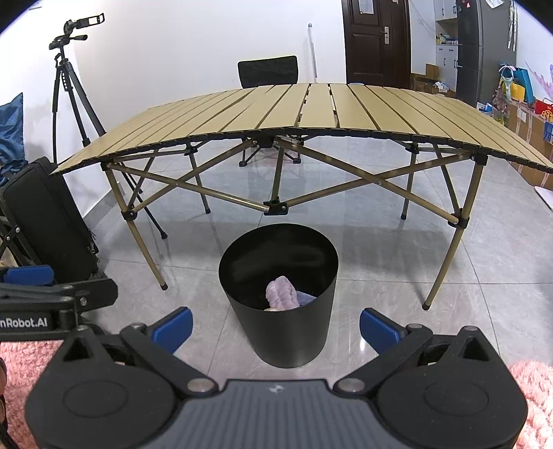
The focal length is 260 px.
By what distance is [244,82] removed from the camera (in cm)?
133.1

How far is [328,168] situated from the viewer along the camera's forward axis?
4.267ft

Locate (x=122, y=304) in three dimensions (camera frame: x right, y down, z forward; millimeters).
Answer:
(-546, 193, 770)

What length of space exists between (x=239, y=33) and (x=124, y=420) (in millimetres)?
2217

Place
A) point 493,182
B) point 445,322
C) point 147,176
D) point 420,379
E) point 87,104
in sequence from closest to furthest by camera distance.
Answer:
point 420,379
point 147,176
point 445,322
point 87,104
point 493,182

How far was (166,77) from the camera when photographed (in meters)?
1.73

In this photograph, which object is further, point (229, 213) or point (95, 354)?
point (229, 213)

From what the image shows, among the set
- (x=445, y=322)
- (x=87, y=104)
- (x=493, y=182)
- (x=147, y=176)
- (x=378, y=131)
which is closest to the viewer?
(x=378, y=131)

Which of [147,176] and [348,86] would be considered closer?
[147,176]

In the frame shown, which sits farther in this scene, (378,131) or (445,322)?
(445,322)

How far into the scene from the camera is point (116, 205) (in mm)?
1311

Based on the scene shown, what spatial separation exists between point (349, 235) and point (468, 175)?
1.01m

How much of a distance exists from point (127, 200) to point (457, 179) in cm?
193.3

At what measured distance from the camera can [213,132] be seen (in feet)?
1.20

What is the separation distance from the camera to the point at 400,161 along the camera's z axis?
1.33 meters

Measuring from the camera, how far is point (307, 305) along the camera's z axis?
397mm

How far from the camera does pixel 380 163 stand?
1312 millimetres

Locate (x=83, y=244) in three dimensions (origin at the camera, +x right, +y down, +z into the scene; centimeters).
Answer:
(-70.7, -1.9, 73.7)

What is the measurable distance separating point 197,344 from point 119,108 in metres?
2.54

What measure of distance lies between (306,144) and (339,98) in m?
1.14

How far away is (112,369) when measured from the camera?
5.4cm

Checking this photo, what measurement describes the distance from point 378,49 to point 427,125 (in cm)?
409.3

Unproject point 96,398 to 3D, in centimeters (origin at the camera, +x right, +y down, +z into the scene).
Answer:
(-4.3, 3.5, 4.2)
